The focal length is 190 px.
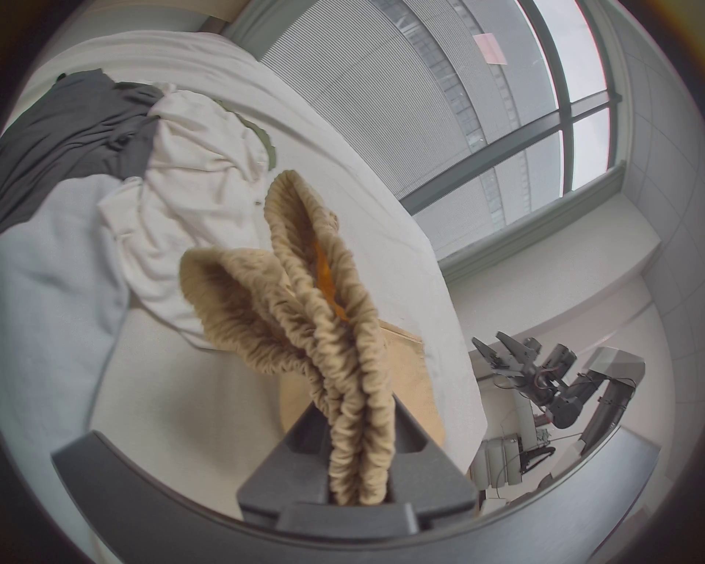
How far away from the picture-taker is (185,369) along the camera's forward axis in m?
0.102

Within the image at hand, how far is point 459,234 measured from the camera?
1562 mm

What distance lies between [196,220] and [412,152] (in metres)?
1.359

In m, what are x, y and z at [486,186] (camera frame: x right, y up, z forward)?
(1.030, 0.733, 1.182)

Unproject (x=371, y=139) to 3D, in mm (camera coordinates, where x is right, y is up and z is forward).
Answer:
(118, 876, 1001)

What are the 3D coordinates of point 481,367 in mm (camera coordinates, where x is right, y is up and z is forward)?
(1556, -1033, 1904)

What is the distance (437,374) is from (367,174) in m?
0.848

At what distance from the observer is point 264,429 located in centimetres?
12.5

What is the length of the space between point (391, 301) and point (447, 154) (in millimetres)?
1293

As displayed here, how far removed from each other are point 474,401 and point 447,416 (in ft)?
1.638

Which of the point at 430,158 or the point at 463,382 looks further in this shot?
the point at 430,158

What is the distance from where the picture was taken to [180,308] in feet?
0.363

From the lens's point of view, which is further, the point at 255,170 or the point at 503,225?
the point at 503,225

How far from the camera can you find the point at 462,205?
1317 mm

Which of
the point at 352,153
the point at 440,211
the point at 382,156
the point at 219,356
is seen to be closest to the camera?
the point at 219,356

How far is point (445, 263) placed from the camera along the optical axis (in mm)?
1671

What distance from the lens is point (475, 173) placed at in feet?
3.462

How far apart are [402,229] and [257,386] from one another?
2.654ft

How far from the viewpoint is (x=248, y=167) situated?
0.188 meters

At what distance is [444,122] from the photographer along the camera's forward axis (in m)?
0.904

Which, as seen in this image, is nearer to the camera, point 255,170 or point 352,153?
point 255,170

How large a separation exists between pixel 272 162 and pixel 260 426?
13.50 inches

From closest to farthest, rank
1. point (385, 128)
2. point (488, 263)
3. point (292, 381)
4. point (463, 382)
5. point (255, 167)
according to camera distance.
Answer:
point (292, 381) < point (255, 167) < point (463, 382) < point (385, 128) < point (488, 263)
